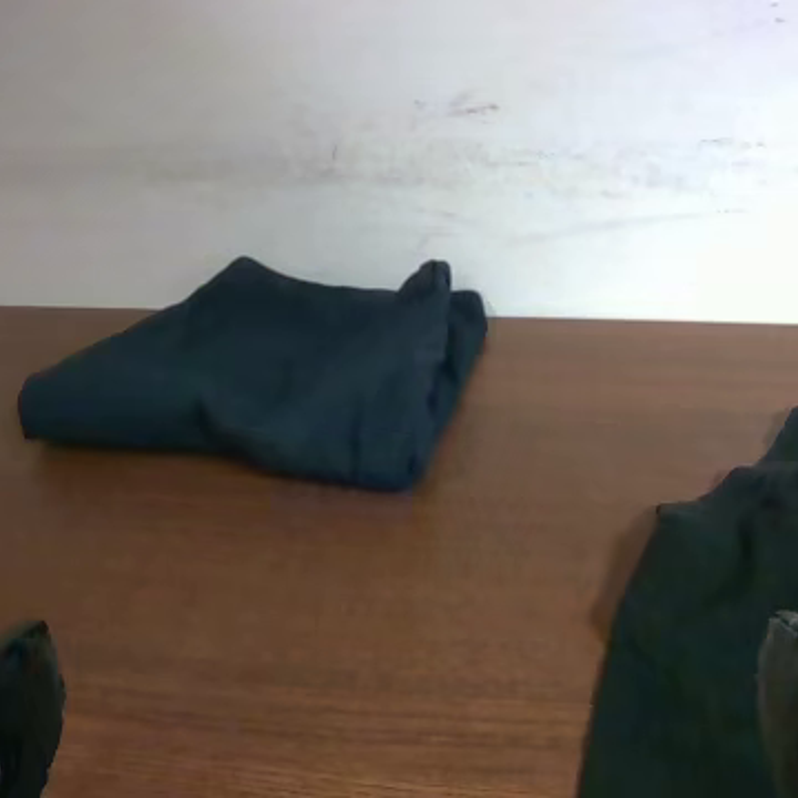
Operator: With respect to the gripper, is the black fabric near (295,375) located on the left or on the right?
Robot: Left.
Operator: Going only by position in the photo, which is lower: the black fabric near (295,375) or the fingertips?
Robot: The fingertips.
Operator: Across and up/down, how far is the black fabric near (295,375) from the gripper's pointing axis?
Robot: 7.8 centimeters to the left, 12.2 centimeters down.
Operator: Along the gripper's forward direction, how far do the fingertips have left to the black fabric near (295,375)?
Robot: About 36.2 centimeters.
